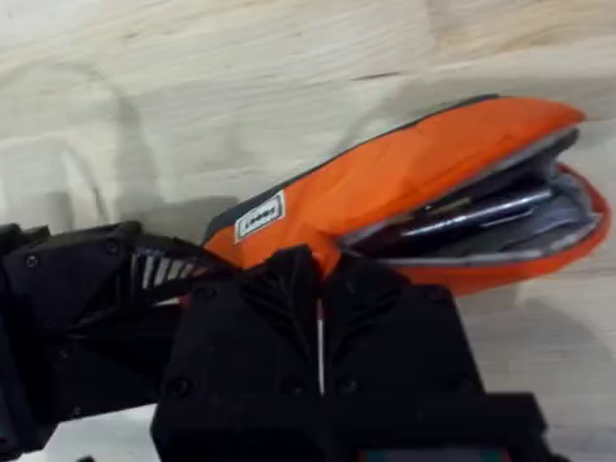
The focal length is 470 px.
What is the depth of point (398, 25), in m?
0.285
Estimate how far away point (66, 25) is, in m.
0.336
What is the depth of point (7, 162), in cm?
36.2
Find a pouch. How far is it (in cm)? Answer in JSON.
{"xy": [467, 158], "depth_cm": 21.1}
